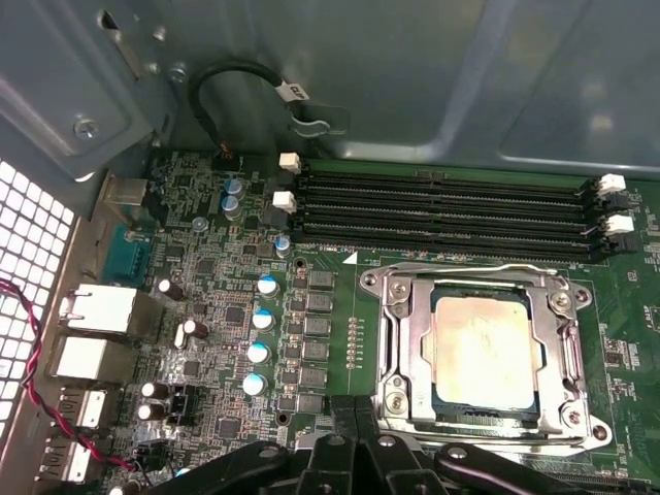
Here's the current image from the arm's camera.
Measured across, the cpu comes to 44 millimetres.
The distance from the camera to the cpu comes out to 165 millimetres.
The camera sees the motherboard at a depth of 179 millimetres.
